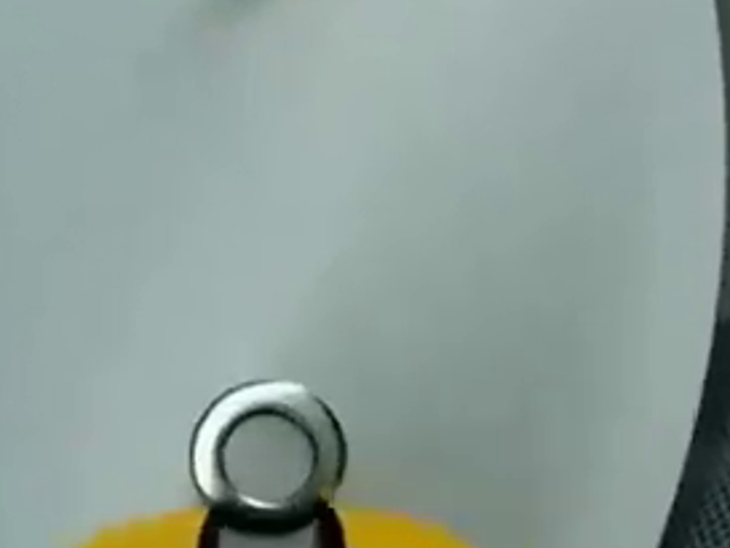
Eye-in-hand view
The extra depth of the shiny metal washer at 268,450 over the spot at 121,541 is 2 in.
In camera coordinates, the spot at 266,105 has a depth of 6 in.
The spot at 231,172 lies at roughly 6 in from the camera.
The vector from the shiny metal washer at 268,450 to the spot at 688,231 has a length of 6 in.
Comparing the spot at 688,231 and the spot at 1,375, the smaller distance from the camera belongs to the spot at 1,375.
